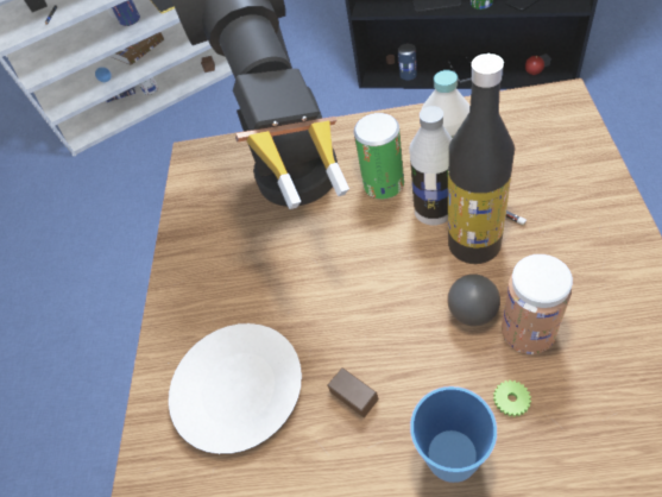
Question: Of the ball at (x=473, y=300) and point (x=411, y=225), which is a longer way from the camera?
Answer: point (x=411, y=225)

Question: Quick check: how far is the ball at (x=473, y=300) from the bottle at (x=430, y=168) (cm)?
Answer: 18.3

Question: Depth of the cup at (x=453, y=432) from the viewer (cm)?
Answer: 62.0

